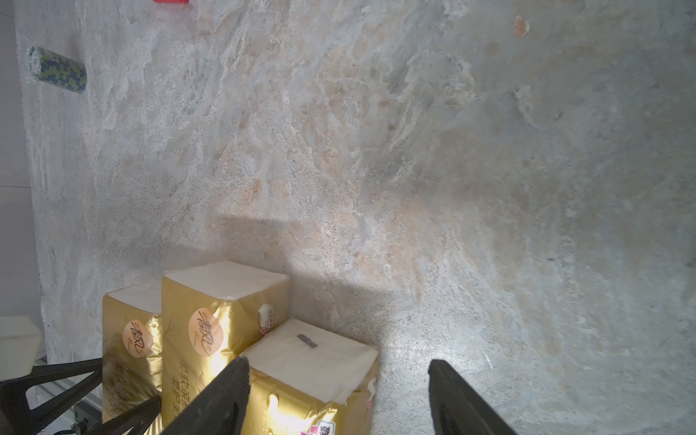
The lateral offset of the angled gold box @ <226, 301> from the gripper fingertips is 8 centimeters to the left.
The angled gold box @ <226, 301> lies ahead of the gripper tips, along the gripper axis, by 6 centimeters.
